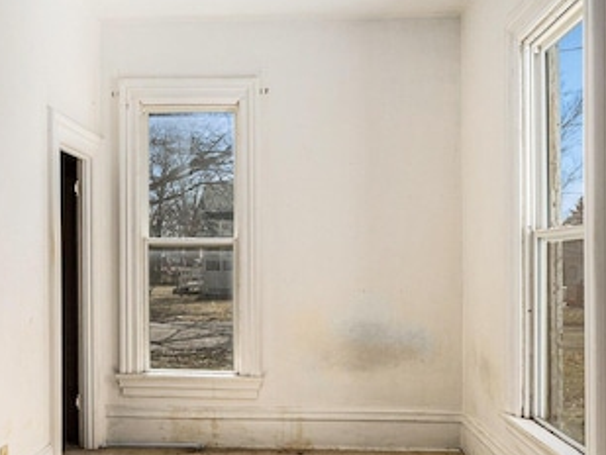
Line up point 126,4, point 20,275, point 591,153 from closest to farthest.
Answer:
point 591,153
point 20,275
point 126,4

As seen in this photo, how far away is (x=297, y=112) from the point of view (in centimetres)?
508

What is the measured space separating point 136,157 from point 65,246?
733 millimetres

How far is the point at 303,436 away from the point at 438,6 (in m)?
2.84

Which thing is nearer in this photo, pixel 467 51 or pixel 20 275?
pixel 20 275

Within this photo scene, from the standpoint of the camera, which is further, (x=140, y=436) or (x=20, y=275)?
(x=140, y=436)

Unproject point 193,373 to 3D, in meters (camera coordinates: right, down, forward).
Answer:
(-0.72, 0.96, 5.05)

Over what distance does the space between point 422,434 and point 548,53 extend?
250cm

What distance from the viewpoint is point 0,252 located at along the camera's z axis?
329 centimetres

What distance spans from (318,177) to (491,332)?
1.46m

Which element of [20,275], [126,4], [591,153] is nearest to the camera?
[591,153]

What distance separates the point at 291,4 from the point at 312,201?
1.22 meters

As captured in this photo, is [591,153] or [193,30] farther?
[193,30]

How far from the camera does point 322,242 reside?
5.07 meters

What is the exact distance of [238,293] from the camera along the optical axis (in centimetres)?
509

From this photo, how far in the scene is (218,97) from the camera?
505 centimetres

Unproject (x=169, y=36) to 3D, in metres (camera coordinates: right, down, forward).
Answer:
(-0.87, -1.24, 5.05)

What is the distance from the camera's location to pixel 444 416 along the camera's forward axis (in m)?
5.06

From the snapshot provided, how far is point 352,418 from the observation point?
504 cm

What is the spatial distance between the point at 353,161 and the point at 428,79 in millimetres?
709

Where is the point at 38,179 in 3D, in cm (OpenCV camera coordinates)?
(-131, -24, 377)

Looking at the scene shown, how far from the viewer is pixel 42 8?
12.6 feet

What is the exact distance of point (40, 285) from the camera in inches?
150
